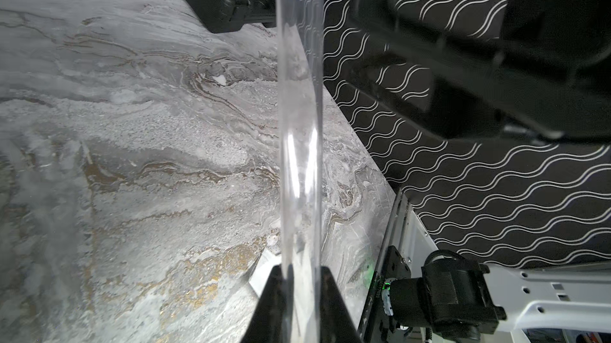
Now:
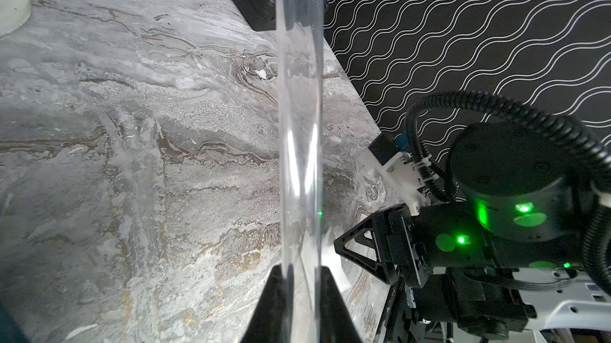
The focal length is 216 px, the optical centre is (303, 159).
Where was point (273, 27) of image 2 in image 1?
[234, 28]
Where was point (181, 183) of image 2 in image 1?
[116, 215]
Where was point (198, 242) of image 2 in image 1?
[137, 283]
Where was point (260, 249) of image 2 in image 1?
[217, 279]
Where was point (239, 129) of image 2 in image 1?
[192, 144]
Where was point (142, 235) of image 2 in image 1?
[59, 286]
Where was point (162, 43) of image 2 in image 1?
[93, 51]
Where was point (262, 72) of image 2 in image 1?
[221, 78]
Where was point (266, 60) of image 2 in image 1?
[226, 65]
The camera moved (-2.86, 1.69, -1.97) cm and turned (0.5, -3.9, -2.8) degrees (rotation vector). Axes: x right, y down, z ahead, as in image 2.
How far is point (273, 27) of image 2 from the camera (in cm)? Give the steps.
Same point in image 1: (234, 28)
Lens distortion: small, but non-square pixels can throw off triangulation
Depth by eye ~ 40.8 cm
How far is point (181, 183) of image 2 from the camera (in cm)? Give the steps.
Same point in image 1: (116, 215)
Lens distortion: small
With the camera's turn undone = (116, 215) rotated by (-0.5, 3.9, 2.8) degrees = (138, 206)
Disparity in x = 138 - 181 = -43 px
Pixels from centre = 138 - 303 = -165 px
Depth = (focal length * move right - pixels from centre * move ahead) / disparity = (216 * (-2.86) - (-165) * (-1.97)) / (-43) = (-617.76 - 325.05) / (-43) = -942.81 / (-43) = 21.9 cm
